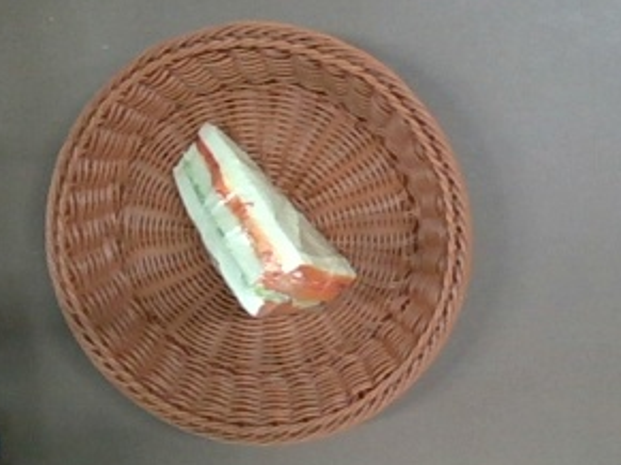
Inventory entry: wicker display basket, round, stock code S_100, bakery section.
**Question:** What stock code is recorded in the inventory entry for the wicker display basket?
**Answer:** The recorded stock code is S_100.

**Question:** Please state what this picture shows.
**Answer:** The picture shows a wrapped sandwich lying in a round, reddish-brown wicker basket.

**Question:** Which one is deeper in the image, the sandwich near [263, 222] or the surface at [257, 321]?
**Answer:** The surface at [257, 321]

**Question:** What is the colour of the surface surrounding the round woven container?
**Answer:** The surface is grey.

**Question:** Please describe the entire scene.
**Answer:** A round wicker basket with a braided rim rests on a plain grey surface and is viewed from above. Inside it lies a single wedge-shaped sandwich with pale bread and a reddish-orange filling. Nothing else is placed around the basket.

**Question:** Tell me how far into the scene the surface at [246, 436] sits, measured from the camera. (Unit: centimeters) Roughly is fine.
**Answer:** 60 centimeters

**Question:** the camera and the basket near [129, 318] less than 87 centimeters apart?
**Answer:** Yes

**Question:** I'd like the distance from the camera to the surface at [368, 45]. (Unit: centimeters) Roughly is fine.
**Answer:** 61 centimeters

